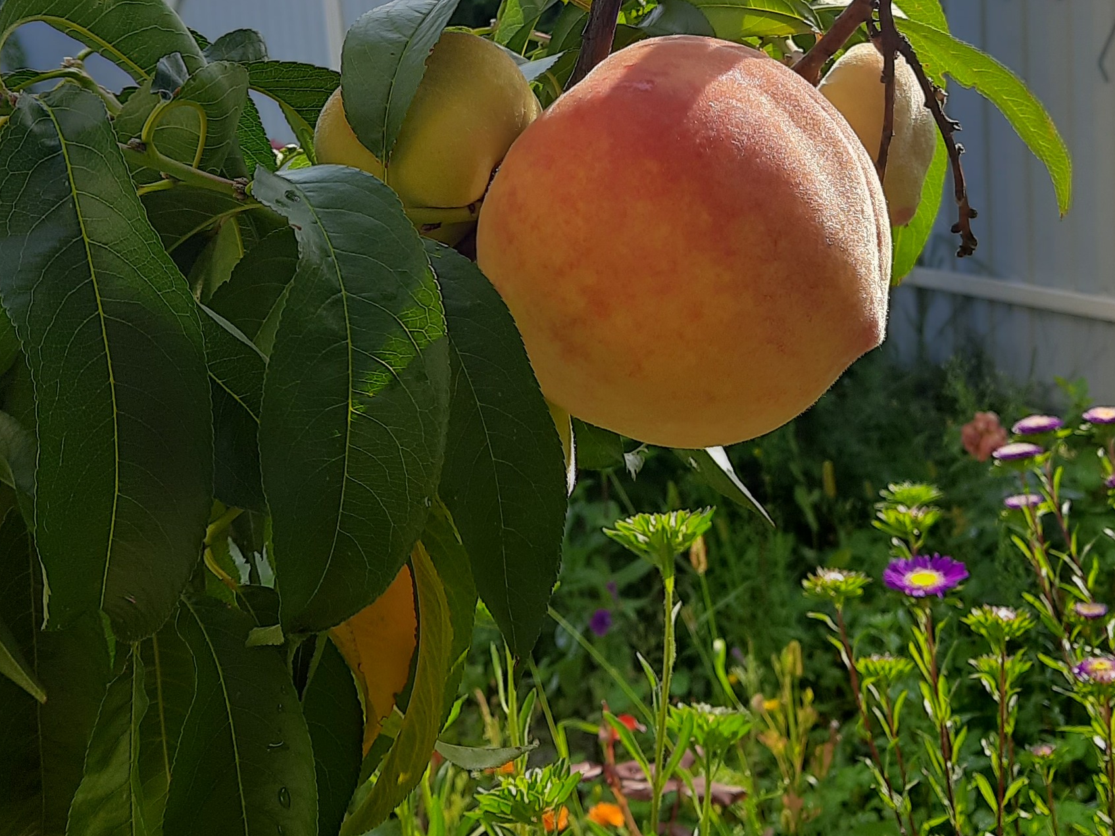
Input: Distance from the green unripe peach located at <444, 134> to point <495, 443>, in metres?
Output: 0.084m.
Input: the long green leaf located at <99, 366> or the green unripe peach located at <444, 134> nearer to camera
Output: The long green leaf.
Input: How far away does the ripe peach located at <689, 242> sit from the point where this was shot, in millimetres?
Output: 385mm.
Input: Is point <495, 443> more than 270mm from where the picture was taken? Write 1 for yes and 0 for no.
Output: 1
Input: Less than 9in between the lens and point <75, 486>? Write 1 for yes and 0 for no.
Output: 0
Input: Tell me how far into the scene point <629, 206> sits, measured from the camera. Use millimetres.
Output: 383mm.
